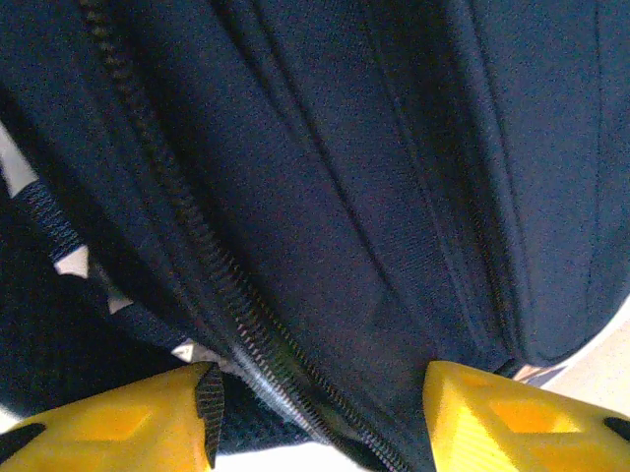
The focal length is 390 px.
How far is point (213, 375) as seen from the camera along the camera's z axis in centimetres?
8.6

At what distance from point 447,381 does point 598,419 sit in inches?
0.98

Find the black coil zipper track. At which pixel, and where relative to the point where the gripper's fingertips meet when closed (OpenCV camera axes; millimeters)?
[187,236], offset (-25, -35, -24)

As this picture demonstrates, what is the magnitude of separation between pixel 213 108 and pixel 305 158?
20mm

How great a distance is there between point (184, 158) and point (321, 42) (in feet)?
0.110

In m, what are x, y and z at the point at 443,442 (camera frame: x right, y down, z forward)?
(0.026, 0.043, 0.079)

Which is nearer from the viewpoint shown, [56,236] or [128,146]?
[128,146]

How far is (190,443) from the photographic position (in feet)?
0.239

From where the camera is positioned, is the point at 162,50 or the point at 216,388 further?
the point at 216,388

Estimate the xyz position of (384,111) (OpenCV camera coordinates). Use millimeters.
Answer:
(15, -27, 85)

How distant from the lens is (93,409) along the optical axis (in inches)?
2.70

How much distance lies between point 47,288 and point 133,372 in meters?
0.028

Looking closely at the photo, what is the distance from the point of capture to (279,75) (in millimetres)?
71

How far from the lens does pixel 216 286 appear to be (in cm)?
7.4

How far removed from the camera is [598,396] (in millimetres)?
681

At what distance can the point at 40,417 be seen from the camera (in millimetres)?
66

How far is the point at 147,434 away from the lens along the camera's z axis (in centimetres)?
6.1
